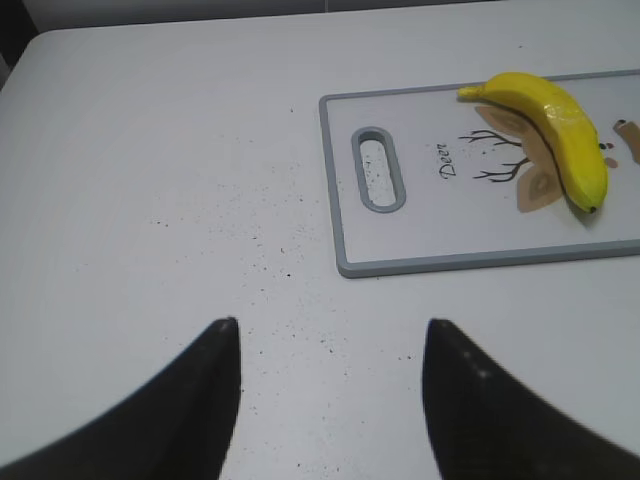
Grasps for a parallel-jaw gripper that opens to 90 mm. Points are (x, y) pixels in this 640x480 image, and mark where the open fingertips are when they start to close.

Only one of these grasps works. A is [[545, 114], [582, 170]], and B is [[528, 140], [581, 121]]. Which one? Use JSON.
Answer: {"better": "B", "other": "too_narrow"}

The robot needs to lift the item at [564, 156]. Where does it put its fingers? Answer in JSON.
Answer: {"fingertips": [[519, 139], [606, 142]]}

